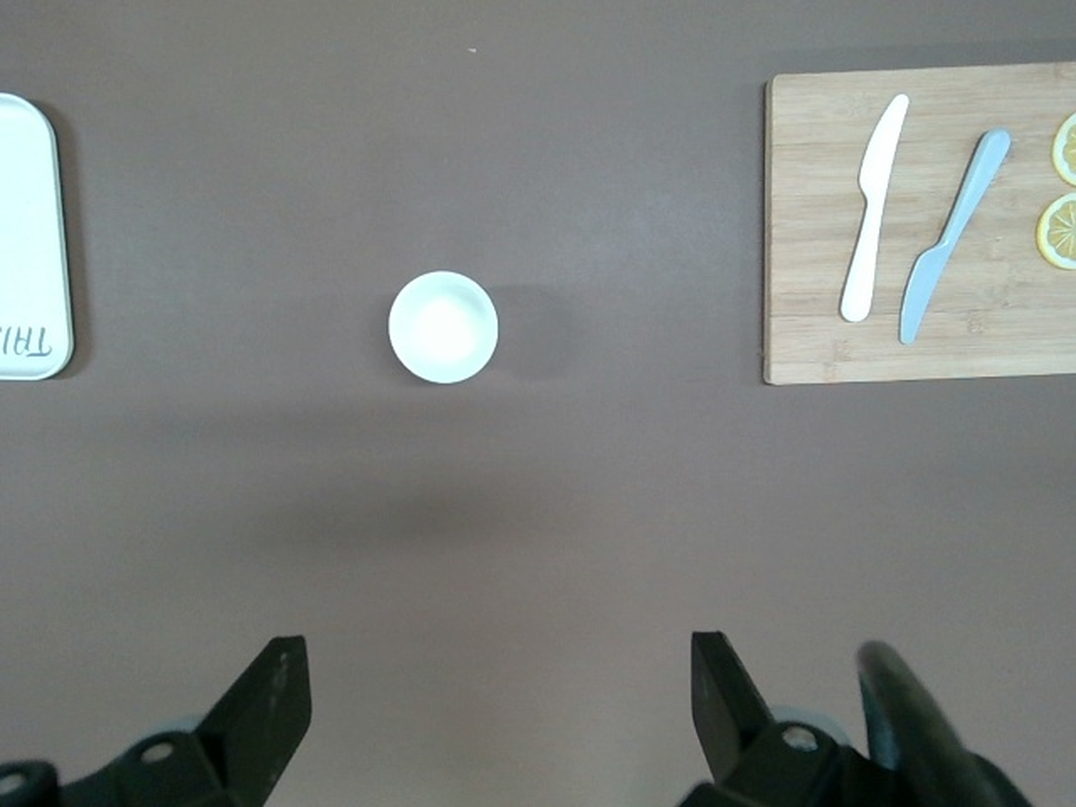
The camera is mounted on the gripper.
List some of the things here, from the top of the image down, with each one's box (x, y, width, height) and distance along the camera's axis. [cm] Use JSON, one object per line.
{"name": "wooden cutting board", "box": [765, 62, 311, 321], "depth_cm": 51.6}
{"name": "white tray", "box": [0, 92, 74, 288], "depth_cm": 52.5}
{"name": "white knife", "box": [841, 94, 69, 229], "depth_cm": 49.8}
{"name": "light blue knife", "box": [899, 129, 111, 216], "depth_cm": 49.4}
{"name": "white bowl", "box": [388, 271, 110, 112], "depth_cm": 49.3}

